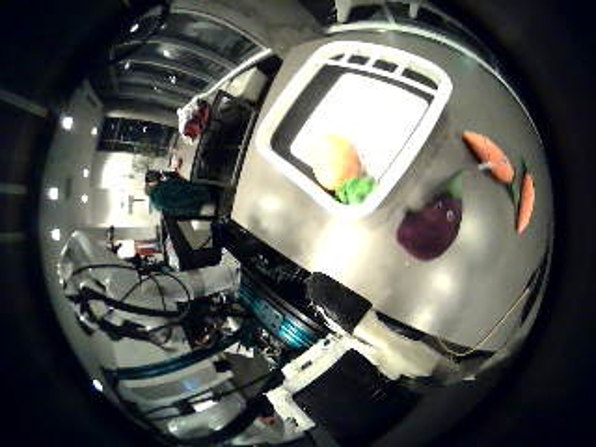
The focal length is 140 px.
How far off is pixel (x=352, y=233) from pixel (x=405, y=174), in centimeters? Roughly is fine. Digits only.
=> 18
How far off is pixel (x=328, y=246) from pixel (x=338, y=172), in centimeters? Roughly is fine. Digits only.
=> 20
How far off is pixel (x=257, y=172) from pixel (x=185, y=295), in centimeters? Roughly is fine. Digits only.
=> 49
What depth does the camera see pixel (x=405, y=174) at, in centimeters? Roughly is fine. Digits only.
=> 24
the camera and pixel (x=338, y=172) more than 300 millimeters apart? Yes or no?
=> no
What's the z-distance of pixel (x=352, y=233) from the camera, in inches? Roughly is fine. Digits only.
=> 12
